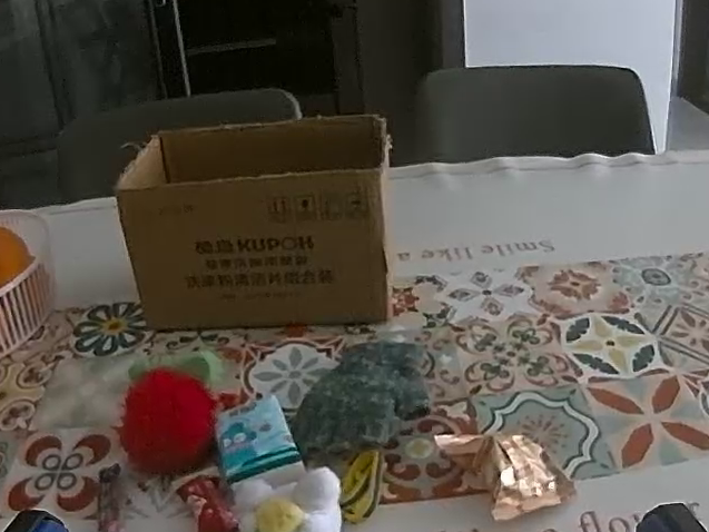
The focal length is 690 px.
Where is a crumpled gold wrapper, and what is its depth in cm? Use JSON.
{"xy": [509, 463], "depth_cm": 42.8}
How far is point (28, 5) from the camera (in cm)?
158.1
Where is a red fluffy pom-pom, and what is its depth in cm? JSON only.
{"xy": [168, 422], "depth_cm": 46.3}
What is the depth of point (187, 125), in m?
0.924
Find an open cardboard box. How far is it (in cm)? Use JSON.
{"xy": [253, 237], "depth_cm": 57.2}
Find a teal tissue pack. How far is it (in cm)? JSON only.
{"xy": [258, 436], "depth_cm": 46.9}
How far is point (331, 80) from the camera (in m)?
1.913
